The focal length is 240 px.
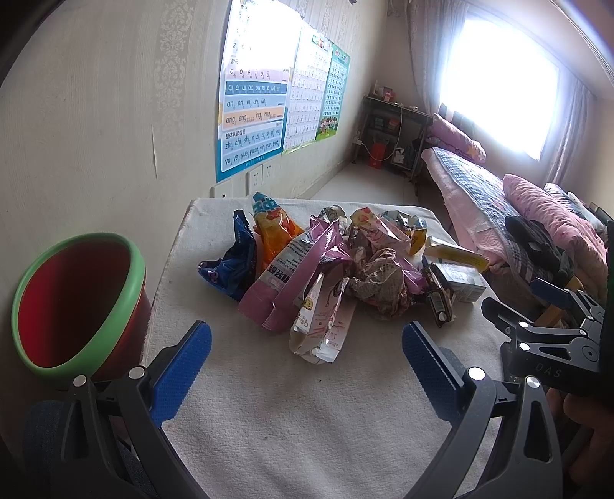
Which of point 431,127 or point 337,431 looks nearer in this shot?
point 337,431

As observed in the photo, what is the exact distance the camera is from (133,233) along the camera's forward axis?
1.273 ft

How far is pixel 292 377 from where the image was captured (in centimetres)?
19.9

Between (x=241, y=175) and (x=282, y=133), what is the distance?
0.275 m

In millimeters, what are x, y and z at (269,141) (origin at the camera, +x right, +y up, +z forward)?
(-135, 421, 763)

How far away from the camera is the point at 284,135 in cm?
84.0

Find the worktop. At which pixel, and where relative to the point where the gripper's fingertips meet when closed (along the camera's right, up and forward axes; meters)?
[269,415], offset (-0.032, -0.098, 0.036)

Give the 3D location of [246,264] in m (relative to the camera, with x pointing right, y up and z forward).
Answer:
(-0.070, -0.006, 0.266)

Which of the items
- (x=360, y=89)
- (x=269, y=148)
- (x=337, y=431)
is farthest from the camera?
(x=360, y=89)

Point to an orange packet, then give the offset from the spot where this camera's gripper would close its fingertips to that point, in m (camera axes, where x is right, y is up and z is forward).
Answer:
(273, 234), offset (-0.043, 0.064, 0.158)

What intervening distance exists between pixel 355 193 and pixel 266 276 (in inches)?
61.05

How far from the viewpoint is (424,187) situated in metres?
1.672

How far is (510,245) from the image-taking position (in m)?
0.402

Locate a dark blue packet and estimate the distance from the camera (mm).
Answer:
(230, 265), 261 mm

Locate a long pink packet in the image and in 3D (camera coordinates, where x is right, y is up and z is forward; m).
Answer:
(299, 269), at (-0.008, -0.010, 0.229)

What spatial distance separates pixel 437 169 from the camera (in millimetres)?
1202

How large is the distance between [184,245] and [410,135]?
2.520m

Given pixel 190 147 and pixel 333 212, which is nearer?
pixel 333 212

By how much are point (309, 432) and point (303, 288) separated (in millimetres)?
136

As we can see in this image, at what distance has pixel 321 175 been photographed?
1.506 m

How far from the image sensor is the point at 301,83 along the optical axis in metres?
0.754
